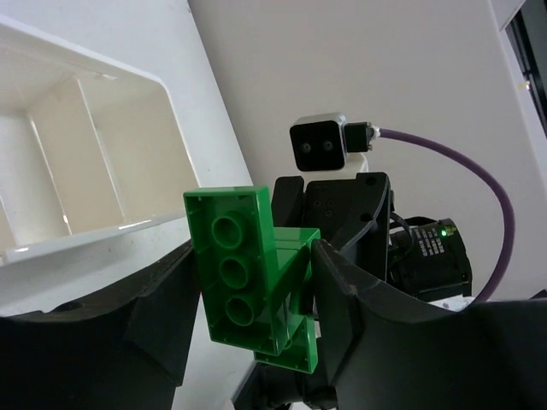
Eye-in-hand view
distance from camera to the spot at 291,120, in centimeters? The depth is 73.4 centimeters.
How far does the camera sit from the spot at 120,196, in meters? Close to 0.362 meters.
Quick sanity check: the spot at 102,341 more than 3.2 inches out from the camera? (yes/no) no
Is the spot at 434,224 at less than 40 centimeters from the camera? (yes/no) yes
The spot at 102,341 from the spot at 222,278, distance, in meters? I'd say 0.068 meters.
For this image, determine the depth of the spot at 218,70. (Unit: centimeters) It's about 75.7 centimeters away.
